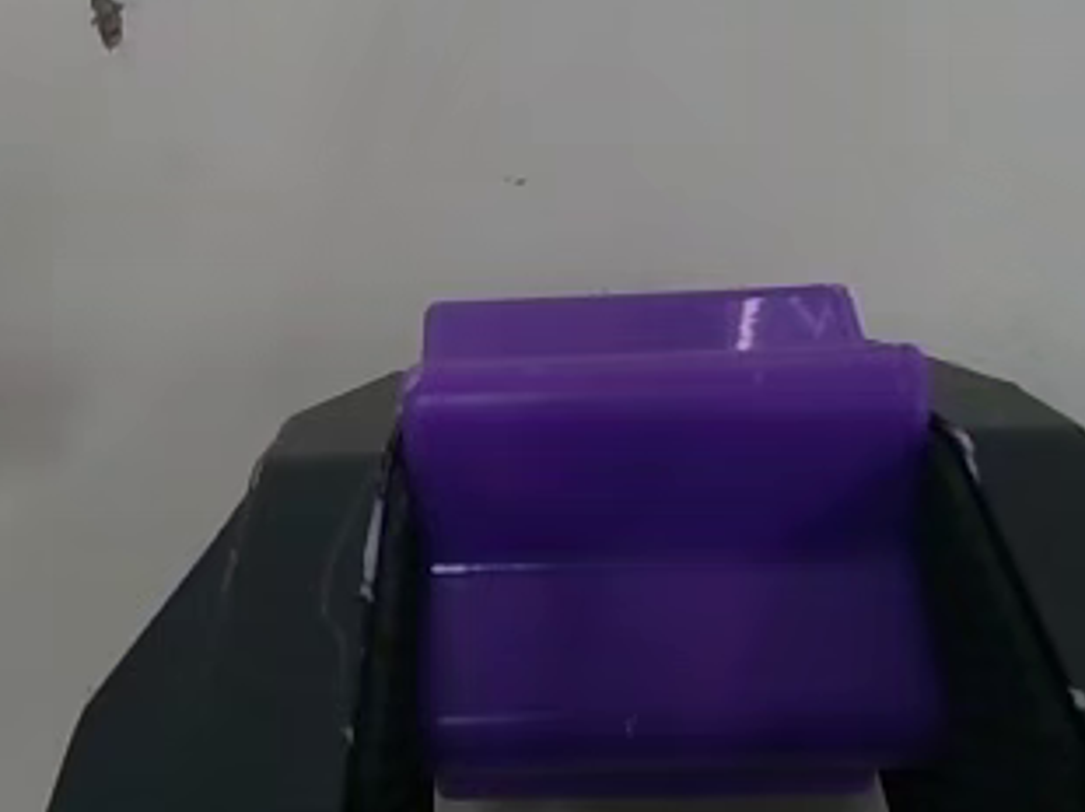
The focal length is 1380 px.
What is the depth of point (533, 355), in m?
0.09
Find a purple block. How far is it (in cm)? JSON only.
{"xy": [659, 477], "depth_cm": 7.8}
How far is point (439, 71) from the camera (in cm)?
12.4
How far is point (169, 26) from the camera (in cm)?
13.0
